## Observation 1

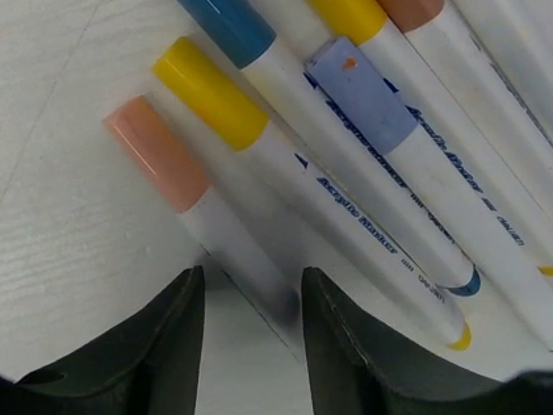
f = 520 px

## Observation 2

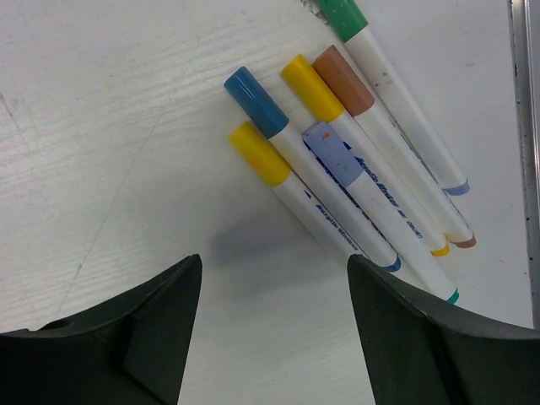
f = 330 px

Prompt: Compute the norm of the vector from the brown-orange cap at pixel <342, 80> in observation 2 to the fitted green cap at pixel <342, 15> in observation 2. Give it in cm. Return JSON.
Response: {"estimate_cm": 2.6}

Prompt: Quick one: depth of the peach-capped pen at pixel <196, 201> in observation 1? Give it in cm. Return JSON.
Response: {"estimate_cm": 13.8}

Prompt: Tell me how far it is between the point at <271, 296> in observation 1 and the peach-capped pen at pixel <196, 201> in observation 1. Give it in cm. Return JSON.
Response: {"estimate_cm": 3.8}

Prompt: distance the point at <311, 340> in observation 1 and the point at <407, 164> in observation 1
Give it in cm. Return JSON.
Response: {"estimate_cm": 5.3}

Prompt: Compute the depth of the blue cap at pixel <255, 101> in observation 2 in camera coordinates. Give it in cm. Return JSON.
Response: {"estimate_cm": 14.0}

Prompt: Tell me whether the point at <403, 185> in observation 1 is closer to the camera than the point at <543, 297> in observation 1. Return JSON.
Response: {"estimate": true}

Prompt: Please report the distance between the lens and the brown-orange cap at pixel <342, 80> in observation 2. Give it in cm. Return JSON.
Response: {"estimate_cm": 14.3}

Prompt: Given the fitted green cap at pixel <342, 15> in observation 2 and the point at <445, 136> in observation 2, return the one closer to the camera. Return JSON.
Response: {"estimate": "fitted green cap at pixel <342, 15> in observation 2"}

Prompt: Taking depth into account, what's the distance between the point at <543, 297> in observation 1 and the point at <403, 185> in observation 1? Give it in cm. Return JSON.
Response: {"estimate_cm": 6.4}

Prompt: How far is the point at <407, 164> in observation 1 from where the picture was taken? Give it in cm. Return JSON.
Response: {"estimate_cm": 13.9}

